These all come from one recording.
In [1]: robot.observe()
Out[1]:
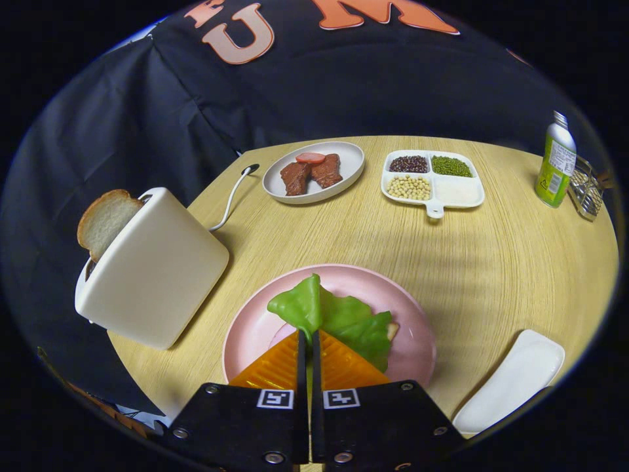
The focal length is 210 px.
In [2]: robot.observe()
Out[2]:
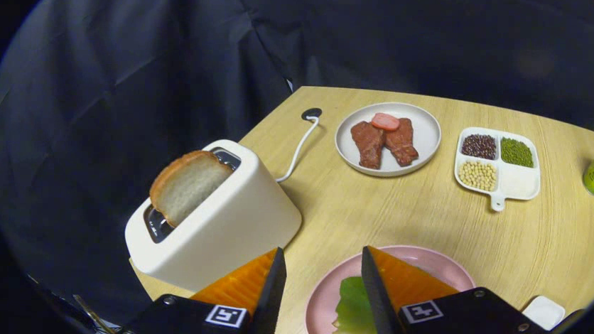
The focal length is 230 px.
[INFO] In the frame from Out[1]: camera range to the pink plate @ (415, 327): 16 cm
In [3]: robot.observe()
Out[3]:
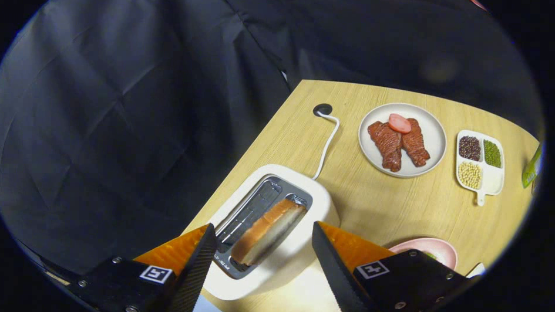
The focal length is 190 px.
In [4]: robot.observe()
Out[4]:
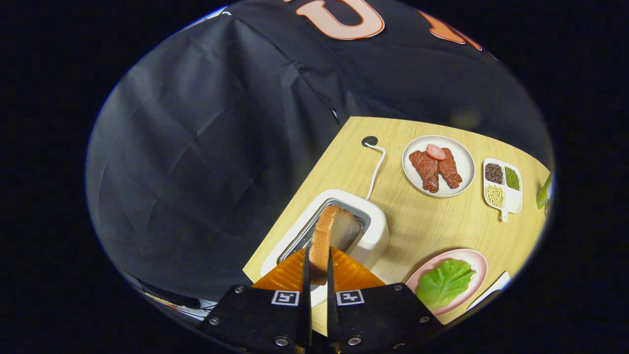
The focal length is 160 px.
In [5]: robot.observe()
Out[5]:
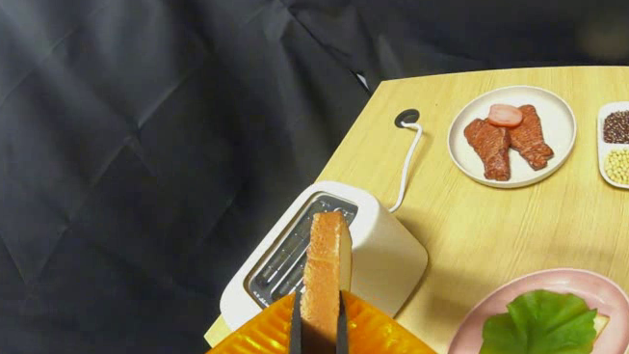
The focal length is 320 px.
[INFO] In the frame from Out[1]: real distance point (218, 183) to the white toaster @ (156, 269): 47 cm
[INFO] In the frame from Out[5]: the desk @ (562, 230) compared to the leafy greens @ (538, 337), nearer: the leafy greens
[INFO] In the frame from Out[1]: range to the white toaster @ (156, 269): 20 cm
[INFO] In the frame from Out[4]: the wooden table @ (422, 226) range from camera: 29 cm
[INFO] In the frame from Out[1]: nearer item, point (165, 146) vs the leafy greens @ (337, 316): the leafy greens @ (337, 316)
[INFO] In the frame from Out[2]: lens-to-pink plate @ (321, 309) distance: 24 cm
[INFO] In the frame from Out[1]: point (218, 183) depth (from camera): 60 cm
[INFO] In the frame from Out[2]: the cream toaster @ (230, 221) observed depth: 24 cm
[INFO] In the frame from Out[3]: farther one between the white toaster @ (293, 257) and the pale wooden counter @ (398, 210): the pale wooden counter
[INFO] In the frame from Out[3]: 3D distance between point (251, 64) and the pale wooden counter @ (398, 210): 89 cm
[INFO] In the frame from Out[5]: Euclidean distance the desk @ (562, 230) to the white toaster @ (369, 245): 24 cm
